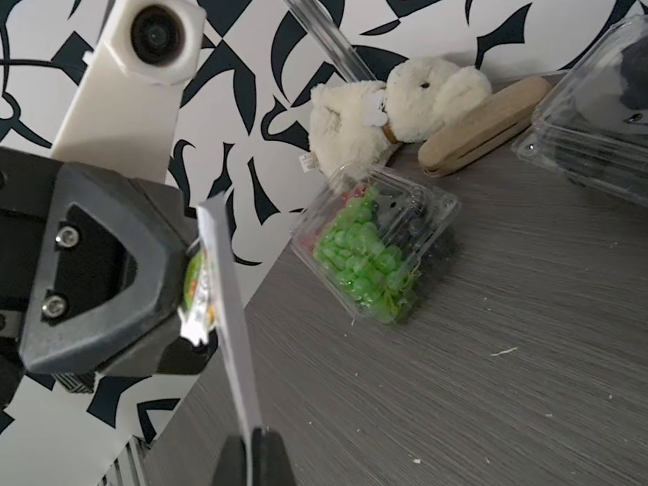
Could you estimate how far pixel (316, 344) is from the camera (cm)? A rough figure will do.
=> Somewhere near 61 cm.
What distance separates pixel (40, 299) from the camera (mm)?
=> I'd estimate 140 mm.
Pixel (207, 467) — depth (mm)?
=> Its depth is about 614 mm.
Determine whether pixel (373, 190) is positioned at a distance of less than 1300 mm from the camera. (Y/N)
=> Y
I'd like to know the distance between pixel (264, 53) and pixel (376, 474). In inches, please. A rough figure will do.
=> Around 24 in.
